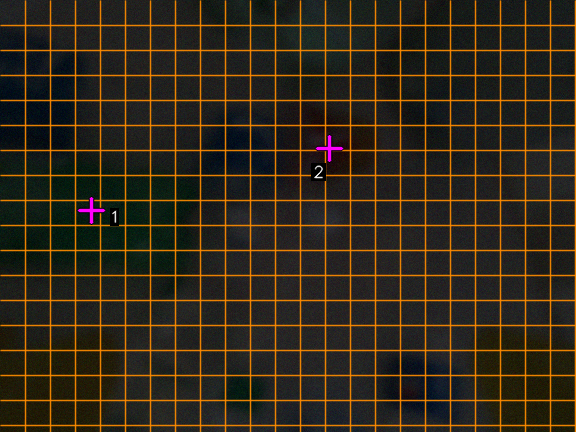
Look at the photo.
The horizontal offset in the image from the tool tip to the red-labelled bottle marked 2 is 3.0cm right.
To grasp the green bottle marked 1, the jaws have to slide left.
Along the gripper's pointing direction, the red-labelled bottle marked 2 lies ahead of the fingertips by 21.5cm.
